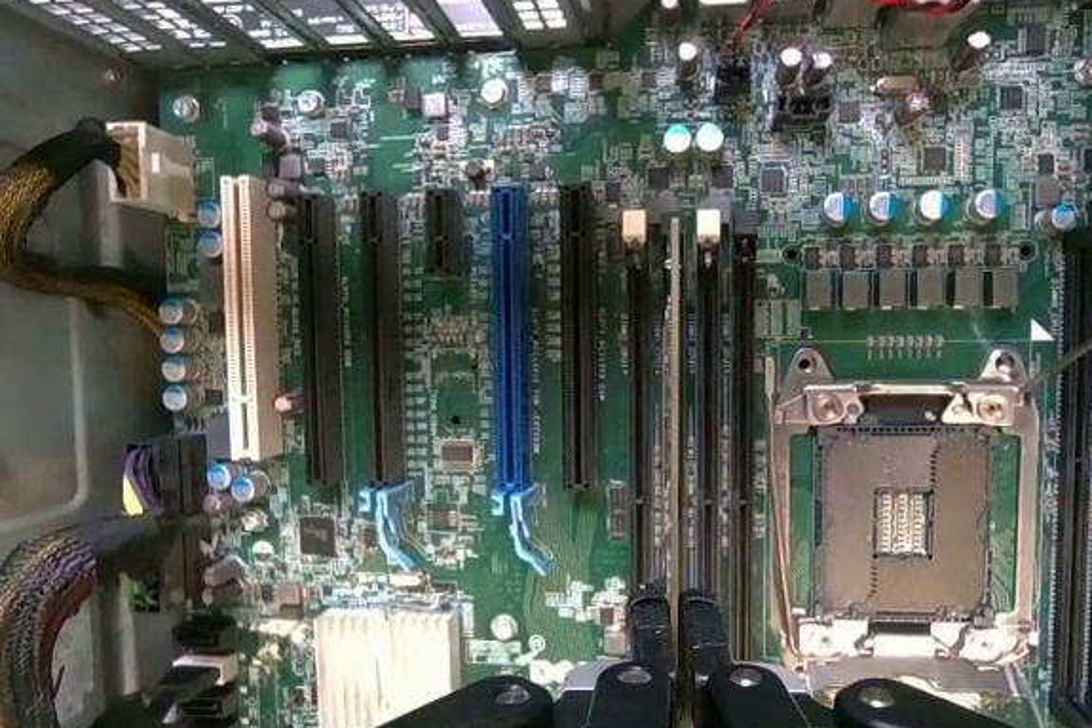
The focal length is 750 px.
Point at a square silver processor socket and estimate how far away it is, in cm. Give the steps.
Pixel: (910, 502)
Endpoints: (902, 655), (905, 380)
Apparent size = sqrt((905 - 902)^2 + (655 - 380)^2) = 275 px
Real size ≈ 8.2 cm
Depth = focal length * real size / apparent size = 750 * 8.2 / 275 = 22.4 cm
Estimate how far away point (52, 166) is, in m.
0.18
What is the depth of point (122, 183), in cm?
21.3
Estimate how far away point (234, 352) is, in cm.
22.5
